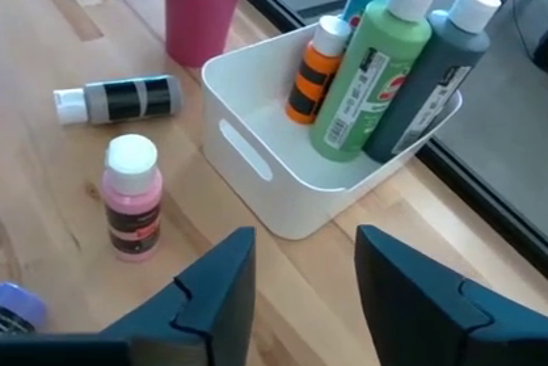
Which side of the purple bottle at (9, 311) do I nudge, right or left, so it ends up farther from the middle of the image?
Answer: Right
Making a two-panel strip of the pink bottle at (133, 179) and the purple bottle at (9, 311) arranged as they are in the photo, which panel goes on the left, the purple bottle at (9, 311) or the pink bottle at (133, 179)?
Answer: The purple bottle
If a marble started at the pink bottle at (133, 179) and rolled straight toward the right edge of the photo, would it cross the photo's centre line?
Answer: Yes
